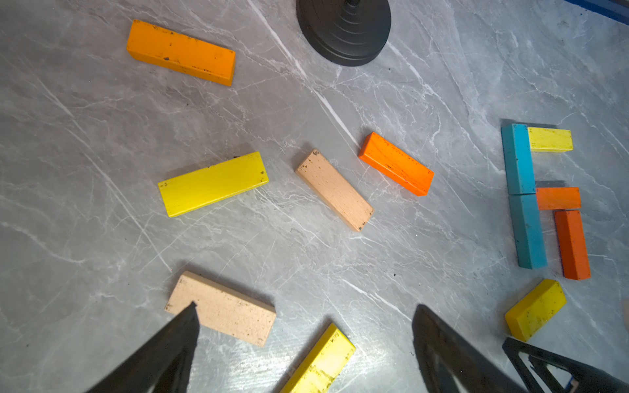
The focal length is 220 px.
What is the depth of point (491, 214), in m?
0.293
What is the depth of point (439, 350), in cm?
8.0
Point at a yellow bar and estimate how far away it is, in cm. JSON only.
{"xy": [201, 187], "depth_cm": 19.4}
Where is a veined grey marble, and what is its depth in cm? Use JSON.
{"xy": [110, 123], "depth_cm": 19.3}
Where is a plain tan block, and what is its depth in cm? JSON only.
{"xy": [230, 313], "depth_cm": 19.0}
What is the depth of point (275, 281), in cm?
21.5
